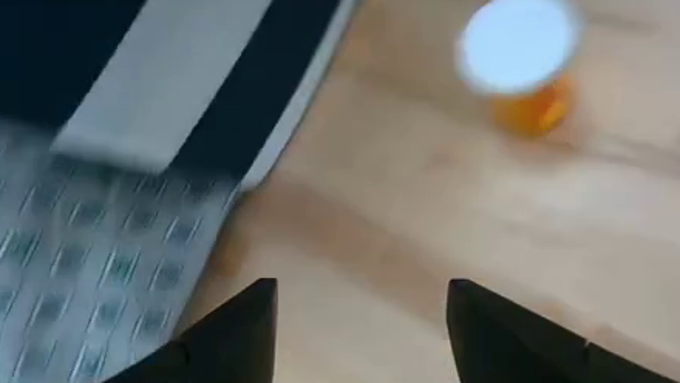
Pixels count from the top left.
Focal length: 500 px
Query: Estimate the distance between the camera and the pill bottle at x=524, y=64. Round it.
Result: 21 centimeters
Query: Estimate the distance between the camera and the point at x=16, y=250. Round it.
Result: 28 centimeters
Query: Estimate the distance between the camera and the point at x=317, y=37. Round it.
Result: 31 centimeters
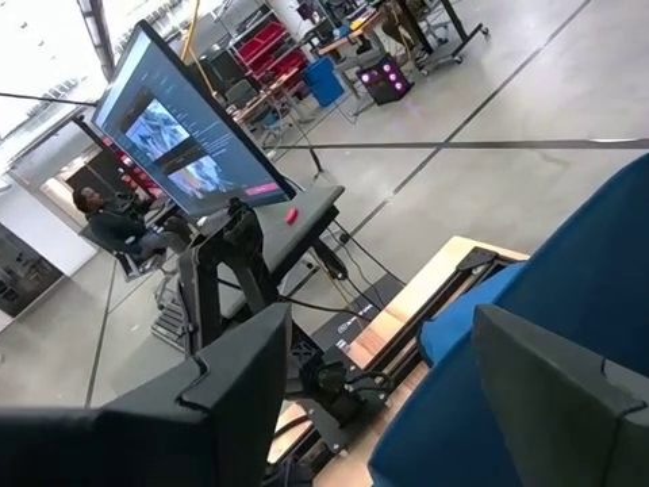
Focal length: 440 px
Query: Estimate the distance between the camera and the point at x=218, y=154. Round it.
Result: 97 centimeters
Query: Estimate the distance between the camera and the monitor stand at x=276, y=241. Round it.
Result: 120 centimeters
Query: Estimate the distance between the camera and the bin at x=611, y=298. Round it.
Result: 42 centimeters
